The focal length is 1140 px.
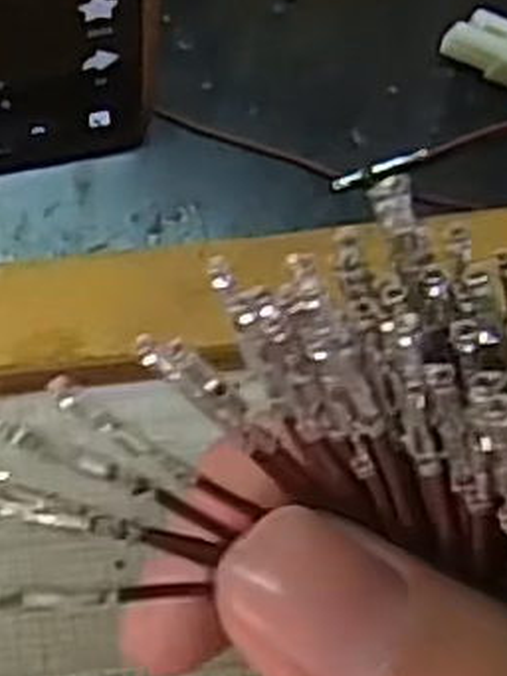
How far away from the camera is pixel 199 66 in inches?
8.70

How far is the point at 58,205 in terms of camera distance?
21.3 cm

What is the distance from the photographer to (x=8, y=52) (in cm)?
20.4

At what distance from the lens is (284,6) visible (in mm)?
223

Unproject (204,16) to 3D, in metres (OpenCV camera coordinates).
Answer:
(-0.010, -0.062, 0.222)

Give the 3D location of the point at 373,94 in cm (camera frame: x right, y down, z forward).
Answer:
(2.3, -4.7, 22.5)

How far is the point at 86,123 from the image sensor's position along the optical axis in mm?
204

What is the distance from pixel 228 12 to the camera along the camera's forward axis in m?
0.222

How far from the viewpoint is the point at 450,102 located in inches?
8.97

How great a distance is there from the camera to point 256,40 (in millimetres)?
222

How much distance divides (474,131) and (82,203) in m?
0.077

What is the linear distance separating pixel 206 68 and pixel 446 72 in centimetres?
4.7

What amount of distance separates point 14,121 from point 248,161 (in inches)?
1.79

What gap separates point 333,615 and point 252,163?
0.411 feet

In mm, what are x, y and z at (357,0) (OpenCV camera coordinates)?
(20, -66, 227)

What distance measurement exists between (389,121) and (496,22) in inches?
1.04

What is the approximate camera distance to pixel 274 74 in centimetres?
22.3
